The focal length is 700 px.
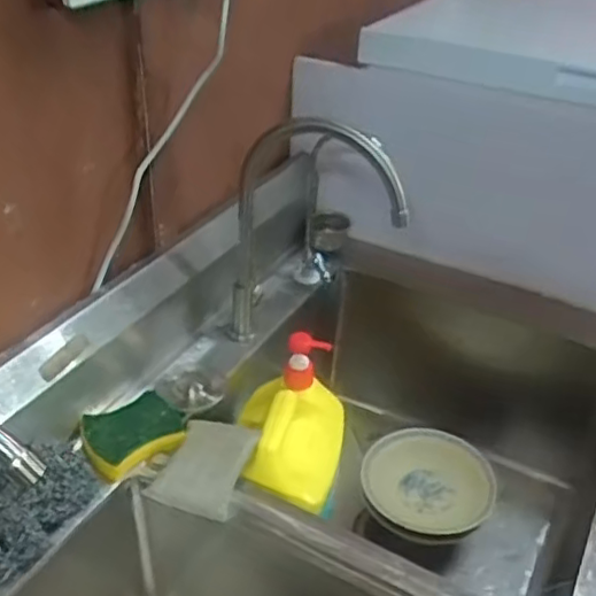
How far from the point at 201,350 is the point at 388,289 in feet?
1.08

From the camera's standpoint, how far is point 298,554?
2.237 feet

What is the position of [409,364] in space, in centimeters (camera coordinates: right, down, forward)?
(18.5, 11.0, 115.6)

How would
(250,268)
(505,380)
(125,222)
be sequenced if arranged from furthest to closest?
(505,380) > (250,268) > (125,222)

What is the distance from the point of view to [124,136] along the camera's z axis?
0.80m

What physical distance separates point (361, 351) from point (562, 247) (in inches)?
21.01

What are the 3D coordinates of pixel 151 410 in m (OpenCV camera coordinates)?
(-0.171, 0.131, 0.807)

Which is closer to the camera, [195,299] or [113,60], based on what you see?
[113,60]

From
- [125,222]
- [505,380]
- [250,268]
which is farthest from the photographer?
[505,380]

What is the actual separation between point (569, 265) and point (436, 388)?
0.53 meters

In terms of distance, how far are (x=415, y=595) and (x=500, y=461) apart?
1.705 ft

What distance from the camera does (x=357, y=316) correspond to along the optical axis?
1156 millimetres

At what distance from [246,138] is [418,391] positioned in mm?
504

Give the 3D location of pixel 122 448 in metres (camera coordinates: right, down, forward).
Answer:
(-0.193, 0.165, 0.763)

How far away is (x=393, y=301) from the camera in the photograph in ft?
3.61

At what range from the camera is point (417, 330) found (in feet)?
3.64

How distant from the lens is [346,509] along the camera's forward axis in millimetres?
1046

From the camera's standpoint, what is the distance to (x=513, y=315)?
3.321ft

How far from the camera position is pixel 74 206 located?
0.76 m

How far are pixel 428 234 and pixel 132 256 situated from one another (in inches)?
31.44

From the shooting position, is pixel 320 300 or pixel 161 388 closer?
pixel 161 388

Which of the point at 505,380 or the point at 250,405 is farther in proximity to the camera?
the point at 505,380

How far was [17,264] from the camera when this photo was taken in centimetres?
72.0
